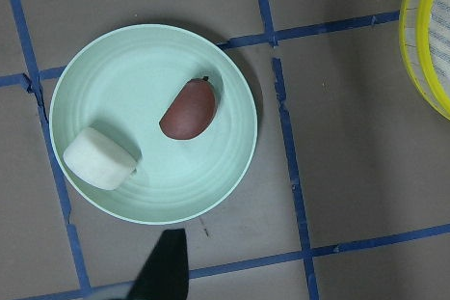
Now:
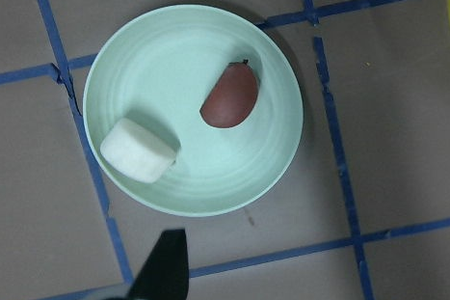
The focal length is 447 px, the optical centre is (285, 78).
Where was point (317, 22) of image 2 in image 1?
[276, 44]
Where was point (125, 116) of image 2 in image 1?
[90, 125]
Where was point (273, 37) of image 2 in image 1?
[233, 56]
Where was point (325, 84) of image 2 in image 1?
[282, 102]
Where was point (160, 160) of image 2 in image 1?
[120, 169]
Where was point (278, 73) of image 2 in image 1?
[237, 91]
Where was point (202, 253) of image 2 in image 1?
hidden
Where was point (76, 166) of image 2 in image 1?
[41, 172]
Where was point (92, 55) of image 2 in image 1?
[62, 67]
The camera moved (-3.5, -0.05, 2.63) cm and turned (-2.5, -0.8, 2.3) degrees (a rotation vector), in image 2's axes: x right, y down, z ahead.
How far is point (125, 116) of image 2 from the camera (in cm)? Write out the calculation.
Same point in image 1: (90, 125)
Lens distortion: small
Without the rotation = (90, 125) rotated by (2.5, 0.8, -2.3) degrees = (100, 113)
Shift in x = 100 - 125 = -25 px
Pixels from centre = 100 - 285 = -185 px
Depth = (focal length × move right - pixels from centre × move ahead) / shift = (447 × (-3.5) - (-185) × 2.63) / (-25) = (-1564.5 - (-486.55)) / (-25) = -1077.95 / (-25) = 43.1 cm
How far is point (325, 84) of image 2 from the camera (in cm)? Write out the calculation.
Same point in image 1: (282, 102)
Lens distortion: small
Without the rotation = (282, 102) rotated by (2.5, 0.8, -2.3) degrees = (289, 82)
Shift in x = 289 - 325 = -36 px
Pixels from centre = 289 - 285 = 4 px
Depth = (focal length × move right - pixels from centre × move ahead) / shift = (447 × (-3.5) - 4 × 2.63) / (-36) = (-1564.5 - 10.52) / (-36) = -1575.02 / (-36) = 43.8 cm
